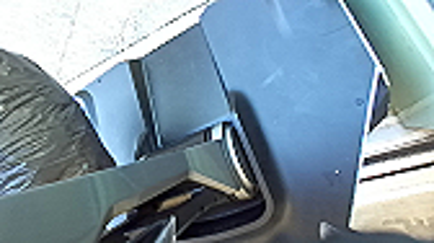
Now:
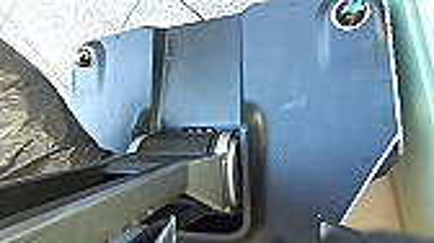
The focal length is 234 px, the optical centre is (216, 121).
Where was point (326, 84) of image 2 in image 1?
[295, 48]
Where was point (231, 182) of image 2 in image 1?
[237, 165]
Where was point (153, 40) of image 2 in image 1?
[131, 71]
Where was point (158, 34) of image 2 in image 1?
[134, 65]
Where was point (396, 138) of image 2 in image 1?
[377, 71]
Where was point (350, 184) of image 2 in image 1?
[351, 130]
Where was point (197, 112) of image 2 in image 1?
[190, 120]
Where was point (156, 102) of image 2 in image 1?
[151, 124]
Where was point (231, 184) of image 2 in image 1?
[238, 167]
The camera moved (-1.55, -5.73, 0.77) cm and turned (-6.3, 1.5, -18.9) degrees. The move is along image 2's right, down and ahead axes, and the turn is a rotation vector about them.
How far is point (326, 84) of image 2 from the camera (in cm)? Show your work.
Same point in image 1: (295, 48)
Lens distortion: small
With the camera's turn undone = (295, 48) rotated by (6.3, -1.5, 18.9) degrees = (315, 50)
Disparity in y = 50 - 84 = -34 px
Pixels from centre = 50 - 121 = -71 px
Depth = (focal length * move down - pixels from centre * move ahead) / disparity = (234 * (-5.73) - (-71) * 0.77) / (-34) = (-1340.82 - (-54.67)) / (-34) = -1286.15 / (-34) = 37.8 cm
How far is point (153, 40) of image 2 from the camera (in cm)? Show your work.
Same point in image 1: (131, 71)
Lens distortion: small
With the camera's turn undone = (131, 71) rotated by (6.3, -1.5, 18.9) degrees = (147, 16)
Disparity in y = 16 - 40 = -24 px
Pixels from centre = 16 - 121 = -105 px
Depth = (focal length * move down - pixels from centre * move ahead) / disparity = (234 * (-5.73) - (-105) * 0.77) / (-24) = (-1340.82 - (-80.85)) / (-24) = -1259.97 / (-24) = 52.5 cm
